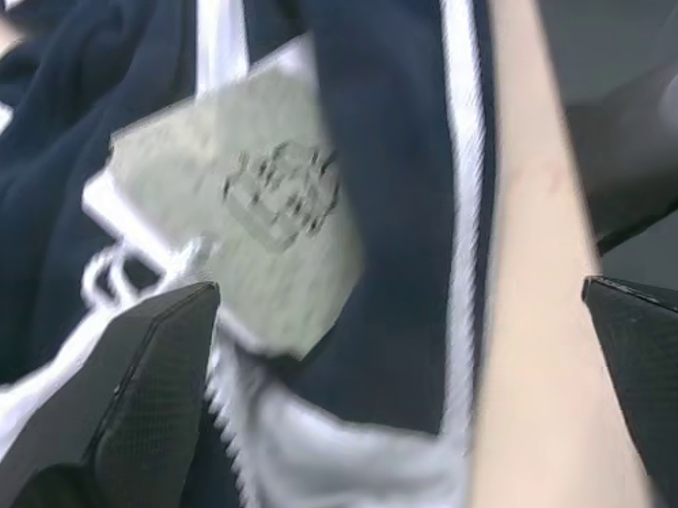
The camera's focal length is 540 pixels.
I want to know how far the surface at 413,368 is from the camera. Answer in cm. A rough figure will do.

The depth is 15 centimetres.

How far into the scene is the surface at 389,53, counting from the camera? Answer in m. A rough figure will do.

Maybe 0.18 metres.

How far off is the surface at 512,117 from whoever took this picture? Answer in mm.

223 millimetres.

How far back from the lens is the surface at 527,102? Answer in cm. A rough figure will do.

It's roughly 23 centimetres from the lens.

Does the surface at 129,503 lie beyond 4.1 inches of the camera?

no

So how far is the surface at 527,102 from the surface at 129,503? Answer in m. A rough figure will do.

Close to 0.22 metres.

